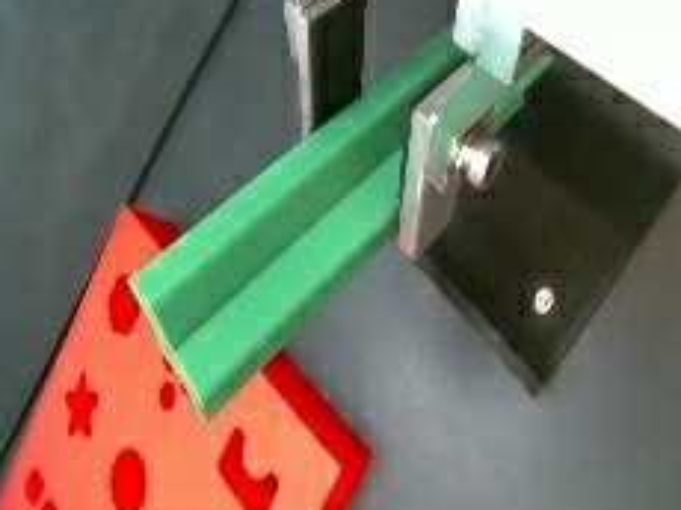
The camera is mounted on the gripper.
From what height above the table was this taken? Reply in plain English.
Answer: The camera is at 294 millimeters.
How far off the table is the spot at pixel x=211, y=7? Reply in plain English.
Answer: It's 16 millimeters up.
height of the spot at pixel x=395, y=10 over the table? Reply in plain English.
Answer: Its height is 0 millimeters.
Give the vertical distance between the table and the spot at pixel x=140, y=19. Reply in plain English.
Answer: It's 46 millimeters up.
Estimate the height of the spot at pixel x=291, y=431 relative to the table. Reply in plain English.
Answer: It's 49 millimeters up.
